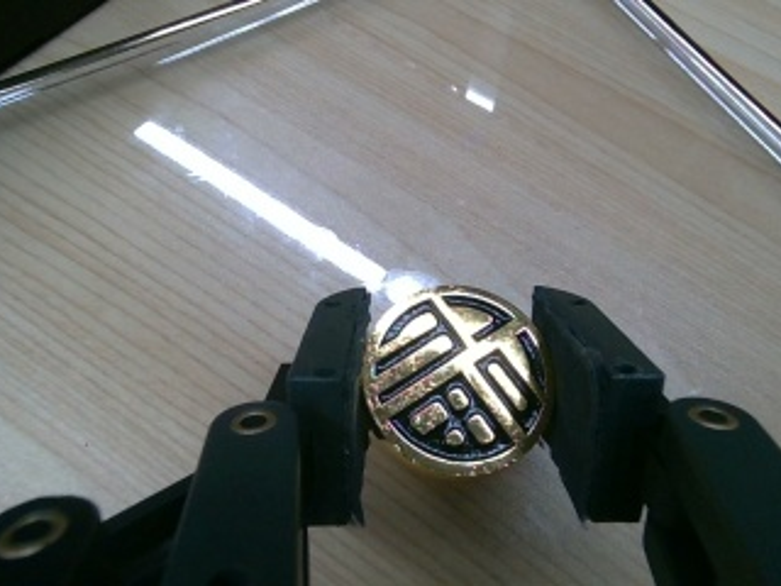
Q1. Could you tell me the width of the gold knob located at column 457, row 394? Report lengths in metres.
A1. About 0.027 m.

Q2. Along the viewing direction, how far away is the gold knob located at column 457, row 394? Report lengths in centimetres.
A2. It's roughly 7.6 cm from the lens.

